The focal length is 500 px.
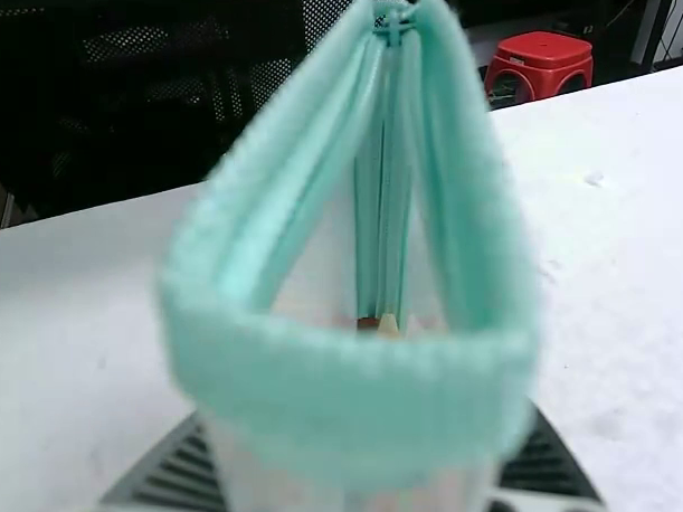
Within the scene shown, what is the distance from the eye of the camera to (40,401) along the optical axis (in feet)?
0.944

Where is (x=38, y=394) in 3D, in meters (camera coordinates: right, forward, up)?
(-0.175, 0.292, -0.080)

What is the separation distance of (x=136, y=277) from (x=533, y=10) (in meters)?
2.240

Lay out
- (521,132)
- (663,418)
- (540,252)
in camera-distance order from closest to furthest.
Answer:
(663,418) → (540,252) → (521,132)

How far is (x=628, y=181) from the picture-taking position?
424 millimetres

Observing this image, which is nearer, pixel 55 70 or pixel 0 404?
pixel 0 404

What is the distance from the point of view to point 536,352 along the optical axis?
0.955ft

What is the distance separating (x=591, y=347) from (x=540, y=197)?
0.157m

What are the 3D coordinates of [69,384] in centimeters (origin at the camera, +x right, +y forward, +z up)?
(-15.9, 29.6, -7.5)

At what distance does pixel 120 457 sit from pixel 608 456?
0.242 m

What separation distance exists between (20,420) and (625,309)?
1.184 feet

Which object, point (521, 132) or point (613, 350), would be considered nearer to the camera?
point (613, 350)

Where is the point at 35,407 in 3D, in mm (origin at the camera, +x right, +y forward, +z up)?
(-173, 285, -85)

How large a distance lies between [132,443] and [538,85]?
1.662 m

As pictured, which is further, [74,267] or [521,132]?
[521,132]

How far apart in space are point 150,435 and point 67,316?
122 mm

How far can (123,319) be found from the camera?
33.3 cm

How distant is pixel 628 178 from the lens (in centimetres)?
42.7

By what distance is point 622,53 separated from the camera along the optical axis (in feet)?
6.504

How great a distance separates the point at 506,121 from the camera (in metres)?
0.520

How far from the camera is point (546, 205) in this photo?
0.405 m

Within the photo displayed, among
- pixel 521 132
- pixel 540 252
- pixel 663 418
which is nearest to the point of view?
pixel 663 418

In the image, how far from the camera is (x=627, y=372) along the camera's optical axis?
28.0 cm
